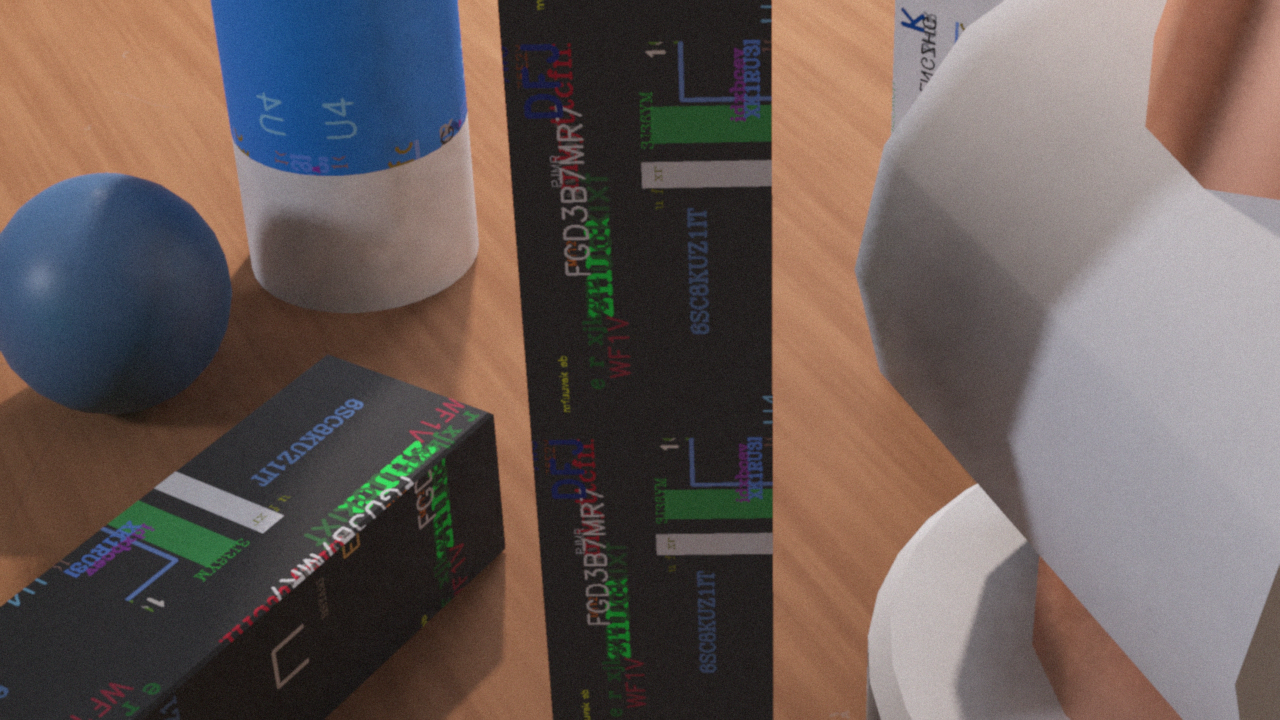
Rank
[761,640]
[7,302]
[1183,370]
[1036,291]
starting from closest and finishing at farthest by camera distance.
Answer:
[1183,370] → [1036,291] → [761,640] → [7,302]

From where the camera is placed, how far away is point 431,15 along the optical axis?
0.55m

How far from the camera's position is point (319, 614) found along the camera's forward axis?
441 mm

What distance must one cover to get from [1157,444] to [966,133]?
0.244ft

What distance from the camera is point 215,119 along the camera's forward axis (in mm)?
666

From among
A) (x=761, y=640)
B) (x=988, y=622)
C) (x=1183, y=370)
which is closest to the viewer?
(x=1183, y=370)

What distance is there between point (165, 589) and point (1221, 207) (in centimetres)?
21.1

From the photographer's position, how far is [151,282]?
512 millimetres

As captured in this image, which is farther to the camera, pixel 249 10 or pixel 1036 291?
pixel 249 10

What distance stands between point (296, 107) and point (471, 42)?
0.16 m

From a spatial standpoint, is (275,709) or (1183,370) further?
(275,709)

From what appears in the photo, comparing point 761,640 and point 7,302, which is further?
point 7,302

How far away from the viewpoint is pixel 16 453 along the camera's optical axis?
532mm

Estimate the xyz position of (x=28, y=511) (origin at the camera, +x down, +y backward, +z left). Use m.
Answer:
(0.034, -0.514, 0.138)

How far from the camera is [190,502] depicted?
17.82 inches

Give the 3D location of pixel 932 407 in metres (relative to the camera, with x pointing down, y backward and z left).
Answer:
(0.008, -0.398, -0.051)

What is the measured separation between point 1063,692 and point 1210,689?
0.242 ft

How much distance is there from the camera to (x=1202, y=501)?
319 mm

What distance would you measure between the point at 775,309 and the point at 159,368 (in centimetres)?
15.4

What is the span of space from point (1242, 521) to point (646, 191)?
9.6 cm

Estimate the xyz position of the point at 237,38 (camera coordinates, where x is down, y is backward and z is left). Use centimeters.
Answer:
(-7.7, -54.3, 9.6)

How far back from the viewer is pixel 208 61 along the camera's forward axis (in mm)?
698

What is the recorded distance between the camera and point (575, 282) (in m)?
0.34
